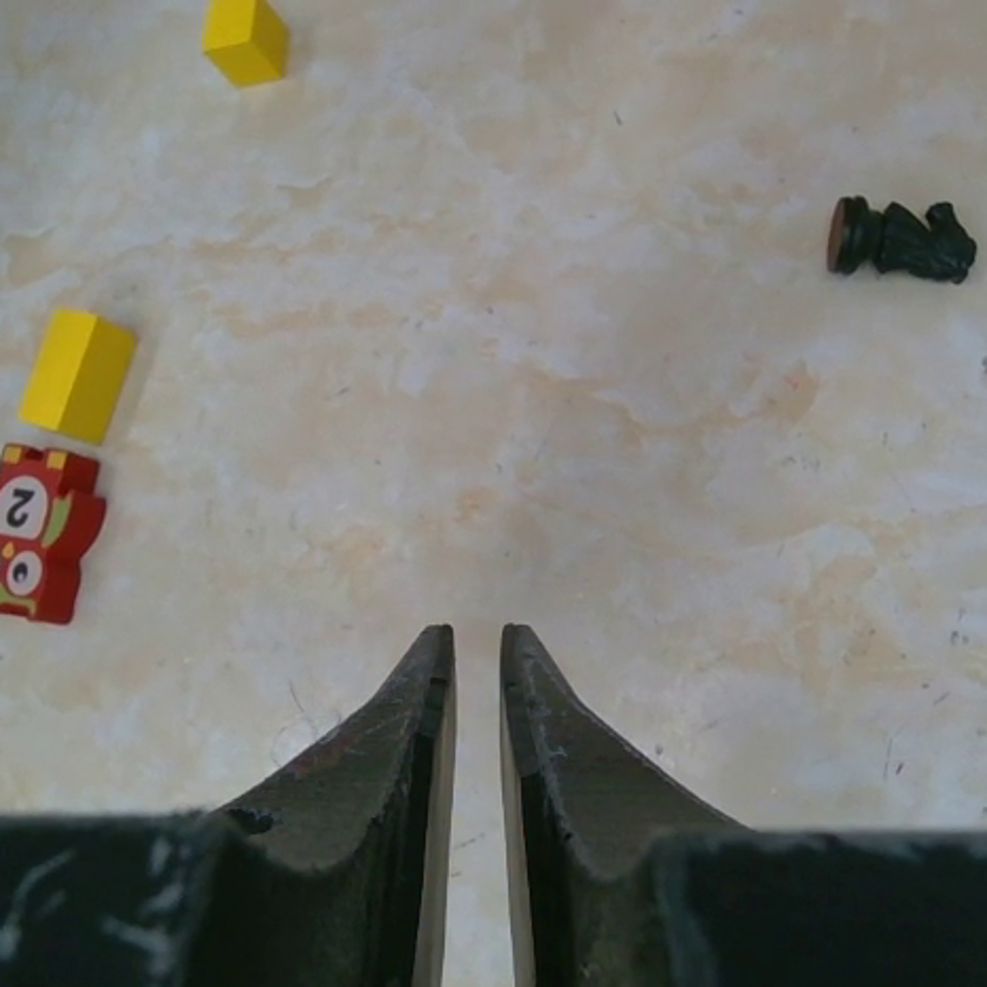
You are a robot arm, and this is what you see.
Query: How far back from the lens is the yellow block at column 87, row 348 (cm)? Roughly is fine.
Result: 37 cm.
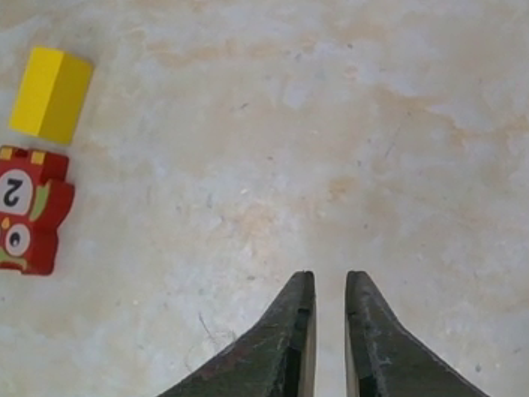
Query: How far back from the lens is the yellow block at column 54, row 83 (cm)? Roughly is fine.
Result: 36 cm.
